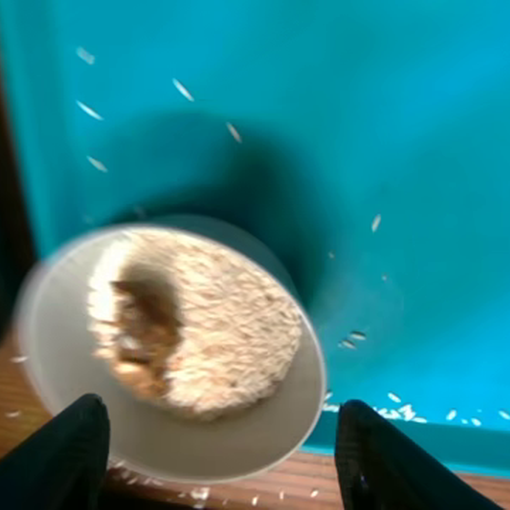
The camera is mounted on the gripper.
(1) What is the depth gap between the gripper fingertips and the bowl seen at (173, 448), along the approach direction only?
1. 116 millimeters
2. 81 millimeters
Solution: 2
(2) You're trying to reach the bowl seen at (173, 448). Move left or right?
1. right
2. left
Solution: 2
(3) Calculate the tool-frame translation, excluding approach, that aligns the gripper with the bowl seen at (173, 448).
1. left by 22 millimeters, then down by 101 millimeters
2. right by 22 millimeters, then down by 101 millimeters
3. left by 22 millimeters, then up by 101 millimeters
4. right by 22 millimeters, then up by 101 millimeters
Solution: 1
